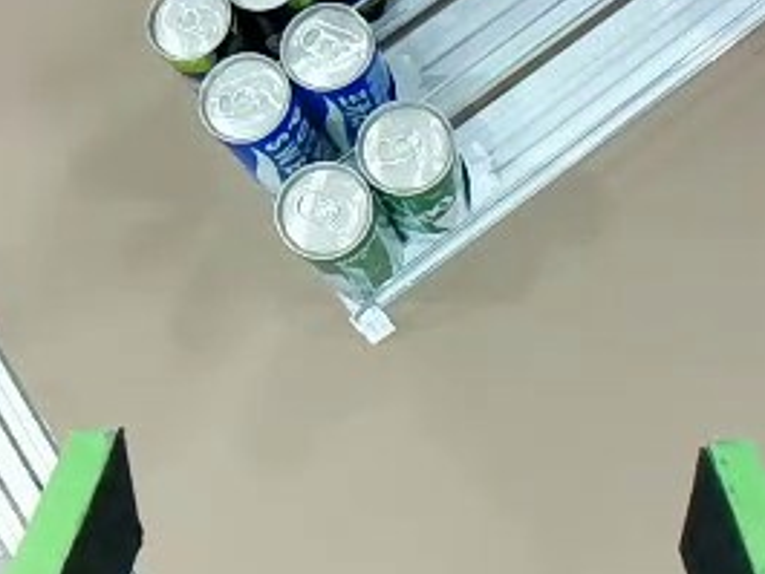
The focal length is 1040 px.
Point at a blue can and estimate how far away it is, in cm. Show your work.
Pixel: (333, 62)
Endpoints: (304, 94), (378, 44)
Size in the image = sqrt((378 - 304)**2 + (94 - 44)**2) = 89 px
Real size ~ 4.8 cm
Distance = focal length * real size / size in the image = 1040 * 4.8 / 89 = 56.1 cm
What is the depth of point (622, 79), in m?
0.68
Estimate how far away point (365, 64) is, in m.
0.56
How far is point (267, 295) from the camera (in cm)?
67.8
